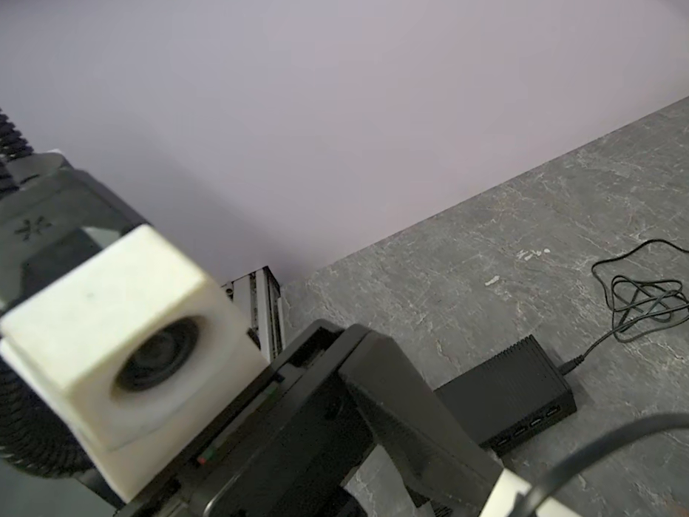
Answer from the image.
Who is nearer to the camera, pixel (506,302) or pixel (129,84)?
Answer:
Pixel (506,302)
Say the depth of pixel (355,96). A rough figure will do.
Answer:
Approx. 0.62 m
From the camera's viewpoint, is pixel (46,72) closer in than pixel (141,320)? Reply YES or NO.
Answer:
NO
Could you estimate how far pixel (21,112) is from the camera? A rough figure will do.
Answer:
Approx. 0.59 m
Give me the depth of pixel (176,154). A rough figure will do.
Answer:
Approx. 0.63 m
Tell me the distance between pixel (46,72) and pixel (129,84). A rough figure will do.
Answer:
Approx. 0.07 m
